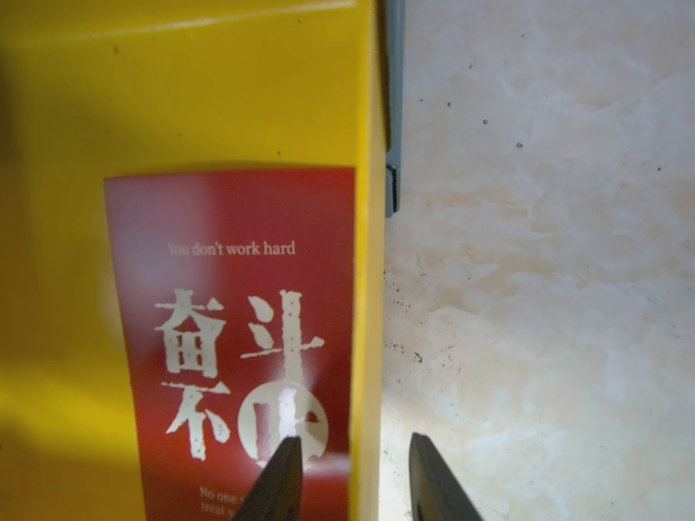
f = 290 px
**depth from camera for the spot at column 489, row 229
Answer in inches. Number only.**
6.6

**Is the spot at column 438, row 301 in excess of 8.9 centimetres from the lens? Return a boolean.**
True

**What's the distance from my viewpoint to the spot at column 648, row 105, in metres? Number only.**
0.157

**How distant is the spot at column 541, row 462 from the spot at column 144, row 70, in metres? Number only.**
0.241

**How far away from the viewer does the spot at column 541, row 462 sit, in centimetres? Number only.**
15.2

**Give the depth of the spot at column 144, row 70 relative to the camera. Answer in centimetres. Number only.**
9.8

